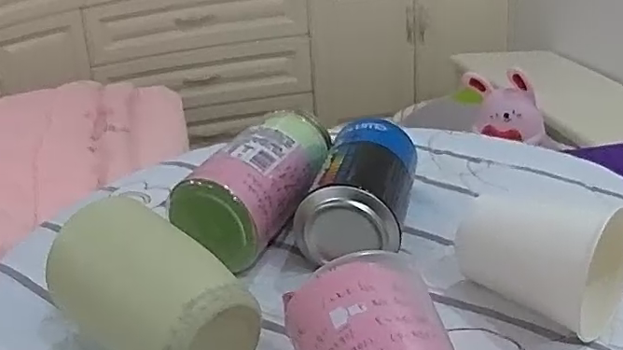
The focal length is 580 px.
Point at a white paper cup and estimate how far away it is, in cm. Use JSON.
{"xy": [566, 258], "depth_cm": 25.8}
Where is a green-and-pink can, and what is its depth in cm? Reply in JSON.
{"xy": [244, 194], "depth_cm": 33.2}
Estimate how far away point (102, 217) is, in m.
0.279
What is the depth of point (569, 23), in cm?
166.9
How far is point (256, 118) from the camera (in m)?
2.059
